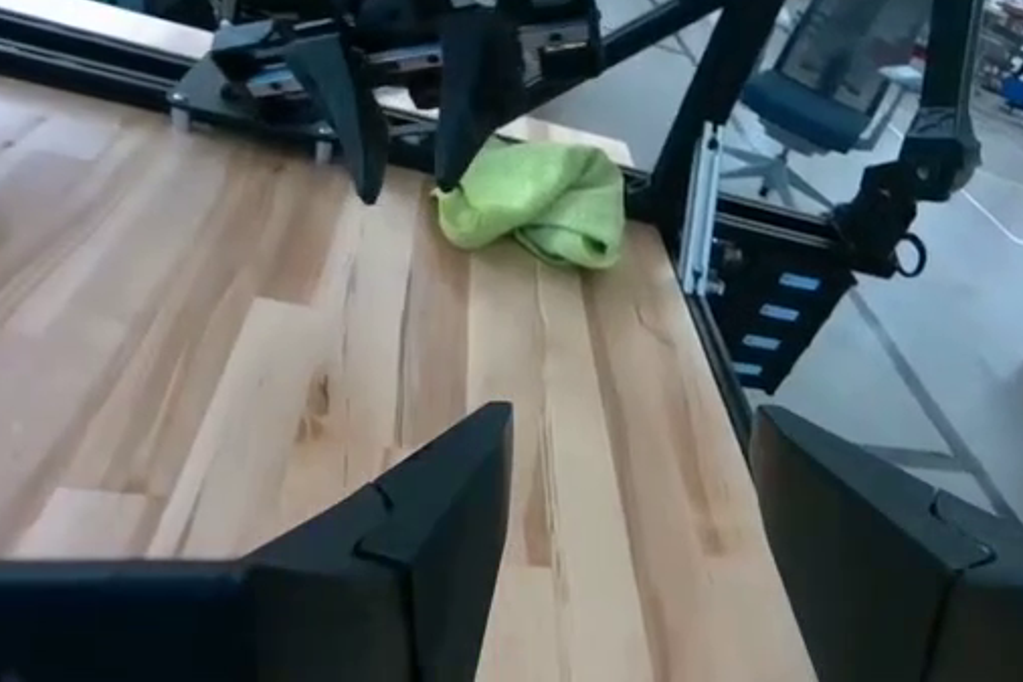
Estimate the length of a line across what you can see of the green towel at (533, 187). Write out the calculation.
Actual size ≈ 8.2 cm
Opposite edges: (525, 247), (539, 145)
Apparent size = √((539 - 525)² + (247 - 145)²) = 103 px
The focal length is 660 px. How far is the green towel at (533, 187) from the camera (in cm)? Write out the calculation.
Depth = focal length × actual size / apparent size = 660 × 8.2 / 103 = 52.5 cm
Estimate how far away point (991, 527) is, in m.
0.067
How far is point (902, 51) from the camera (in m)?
2.585
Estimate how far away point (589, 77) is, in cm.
33.7
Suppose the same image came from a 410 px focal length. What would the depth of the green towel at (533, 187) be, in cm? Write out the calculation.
Depth = focal length × actual size / apparent size = 410 × 8.2 / 103 = 32.6 cm
